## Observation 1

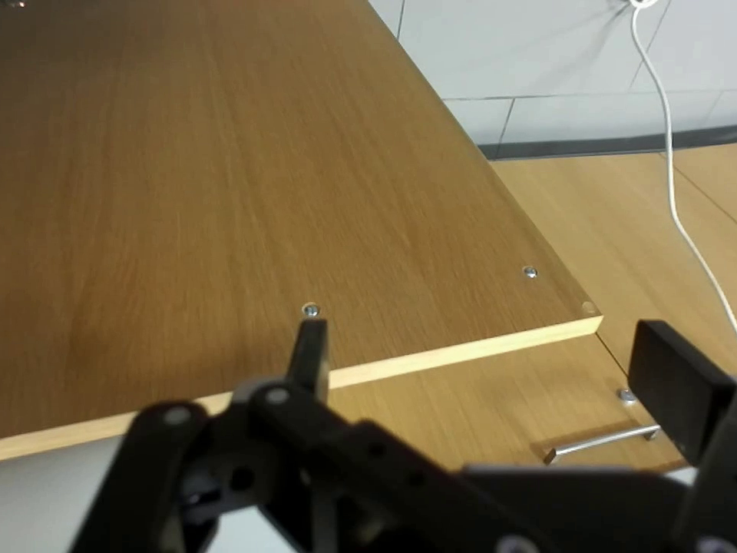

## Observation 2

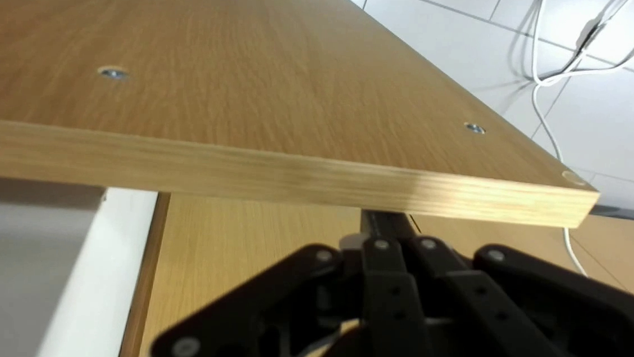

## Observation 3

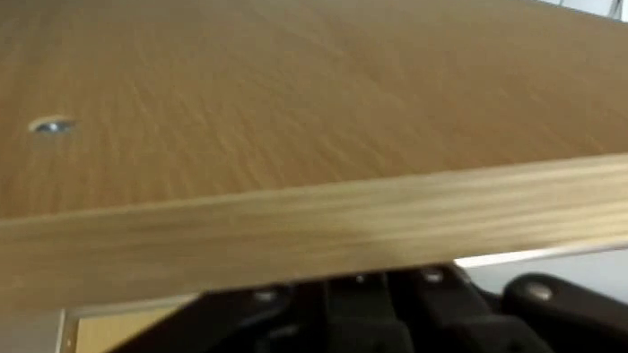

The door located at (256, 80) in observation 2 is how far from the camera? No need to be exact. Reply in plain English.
Looks like 17 centimetres.
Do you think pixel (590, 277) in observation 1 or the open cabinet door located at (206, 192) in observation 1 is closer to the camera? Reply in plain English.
The open cabinet door located at (206, 192) in observation 1 is in front.
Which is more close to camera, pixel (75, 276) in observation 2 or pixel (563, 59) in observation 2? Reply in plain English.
Going with pixel (75, 276) in observation 2.
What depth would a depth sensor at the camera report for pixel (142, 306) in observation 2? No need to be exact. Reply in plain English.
It's about 49 centimetres away.
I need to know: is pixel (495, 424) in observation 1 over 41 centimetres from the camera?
Yes.
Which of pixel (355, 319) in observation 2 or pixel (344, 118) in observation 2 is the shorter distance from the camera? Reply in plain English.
Pixel (355, 319) in observation 2, it seems.
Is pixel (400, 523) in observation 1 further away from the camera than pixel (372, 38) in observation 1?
No.
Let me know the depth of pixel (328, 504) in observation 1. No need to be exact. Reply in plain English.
The depth is 10 centimetres.
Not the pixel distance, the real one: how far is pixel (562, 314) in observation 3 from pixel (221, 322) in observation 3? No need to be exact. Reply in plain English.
Somewhere around 6 centimetres.
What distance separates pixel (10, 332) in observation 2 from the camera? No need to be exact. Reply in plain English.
Roughly 12 centimetres.
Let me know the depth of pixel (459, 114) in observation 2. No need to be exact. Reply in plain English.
I'd estimate 20 centimetres.
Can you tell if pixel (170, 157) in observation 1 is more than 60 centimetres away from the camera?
No.
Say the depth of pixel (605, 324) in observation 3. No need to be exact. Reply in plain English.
Maybe 12 centimetres.
